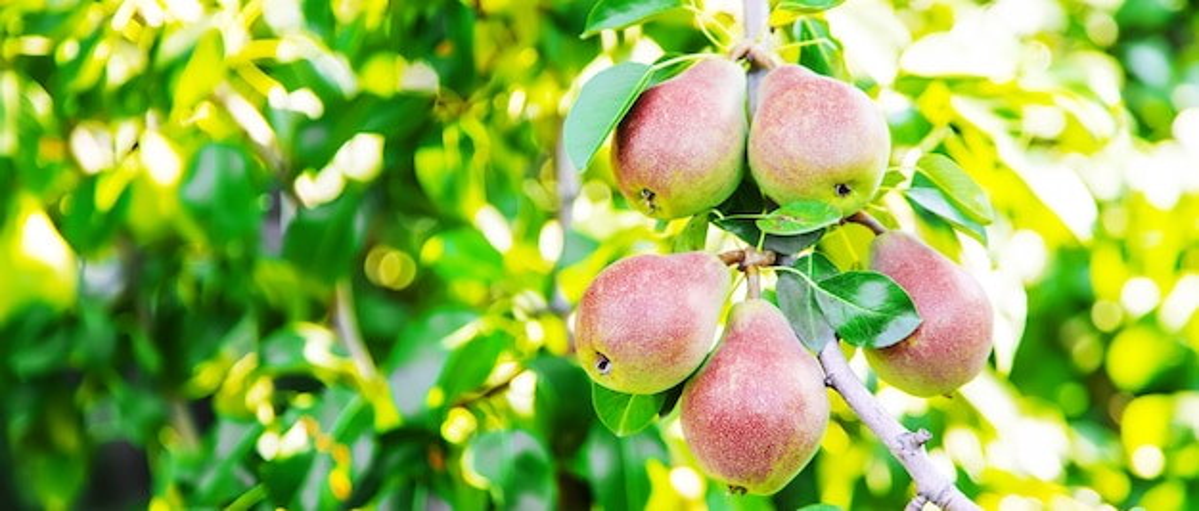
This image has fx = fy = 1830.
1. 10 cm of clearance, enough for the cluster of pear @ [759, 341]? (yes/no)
no
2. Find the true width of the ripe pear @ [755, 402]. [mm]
66 mm
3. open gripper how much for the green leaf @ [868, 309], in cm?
3.5 cm
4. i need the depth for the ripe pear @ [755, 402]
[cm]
82.4 cm
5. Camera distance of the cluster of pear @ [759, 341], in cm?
84.1 cm
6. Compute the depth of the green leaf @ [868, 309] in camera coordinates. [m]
0.861 m
